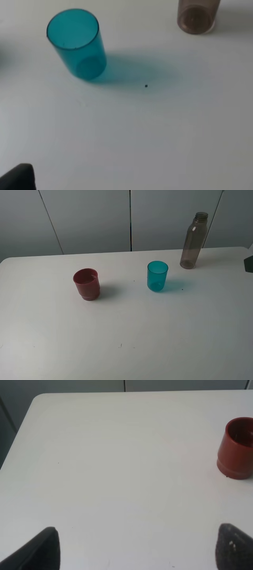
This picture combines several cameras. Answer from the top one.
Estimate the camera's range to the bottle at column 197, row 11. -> Somewhere near 445 millimeters.
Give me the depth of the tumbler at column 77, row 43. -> About 469 millimeters from the camera.
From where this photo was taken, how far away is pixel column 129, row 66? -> Estimated at 475 millimeters.
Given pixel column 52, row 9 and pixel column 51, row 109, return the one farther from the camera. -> The farther one is pixel column 52, row 9.
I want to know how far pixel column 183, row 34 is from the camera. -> Looks like 498 millimeters.
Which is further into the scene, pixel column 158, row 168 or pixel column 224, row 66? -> pixel column 224, row 66
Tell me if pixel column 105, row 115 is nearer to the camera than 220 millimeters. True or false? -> false
